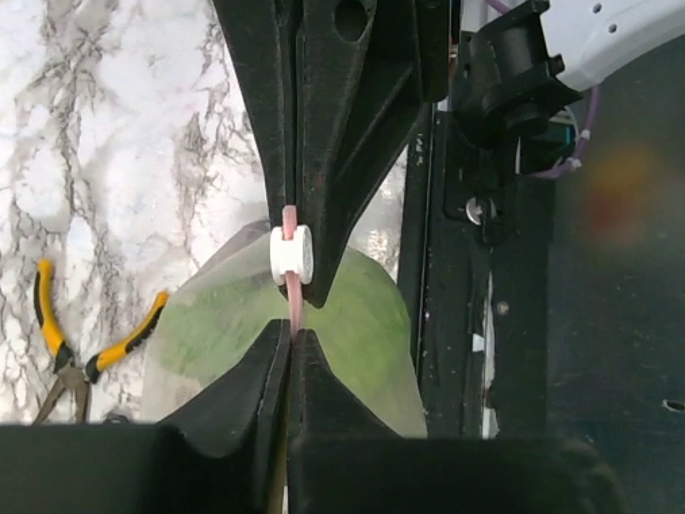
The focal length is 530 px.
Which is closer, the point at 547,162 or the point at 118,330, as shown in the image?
the point at 118,330

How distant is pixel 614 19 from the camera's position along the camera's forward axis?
36.6 cm

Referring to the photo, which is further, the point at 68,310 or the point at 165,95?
the point at 165,95

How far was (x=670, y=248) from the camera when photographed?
0.559 meters

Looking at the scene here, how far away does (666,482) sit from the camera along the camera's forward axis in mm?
511

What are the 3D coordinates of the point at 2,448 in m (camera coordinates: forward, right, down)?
(0.032, -0.022, 0.012)

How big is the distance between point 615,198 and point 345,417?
21.97 inches

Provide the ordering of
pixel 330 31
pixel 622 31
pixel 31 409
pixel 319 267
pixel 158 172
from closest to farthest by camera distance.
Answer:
pixel 330 31 < pixel 319 267 < pixel 622 31 < pixel 31 409 < pixel 158 172

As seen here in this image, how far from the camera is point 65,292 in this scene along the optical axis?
44.8cm

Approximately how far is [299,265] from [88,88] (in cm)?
44.3

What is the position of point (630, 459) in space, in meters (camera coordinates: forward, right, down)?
(0.509, 0.274, 0.193)

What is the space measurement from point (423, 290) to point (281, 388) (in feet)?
1.366

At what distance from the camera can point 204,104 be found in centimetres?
50.3

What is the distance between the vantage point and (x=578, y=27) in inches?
15.01

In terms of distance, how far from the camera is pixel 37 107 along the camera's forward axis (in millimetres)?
474

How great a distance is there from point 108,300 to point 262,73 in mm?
377

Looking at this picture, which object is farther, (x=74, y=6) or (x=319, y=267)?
(x=74, y=6)

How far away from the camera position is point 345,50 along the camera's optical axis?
0.421ft

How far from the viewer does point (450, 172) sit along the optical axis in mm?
529

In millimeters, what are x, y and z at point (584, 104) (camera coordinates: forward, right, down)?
(573, 253, -159)

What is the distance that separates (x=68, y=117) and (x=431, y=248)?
36.2 centimetres

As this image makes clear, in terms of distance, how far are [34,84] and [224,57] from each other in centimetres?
17.9

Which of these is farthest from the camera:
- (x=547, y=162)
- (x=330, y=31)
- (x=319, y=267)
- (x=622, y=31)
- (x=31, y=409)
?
(x=547, y=162)
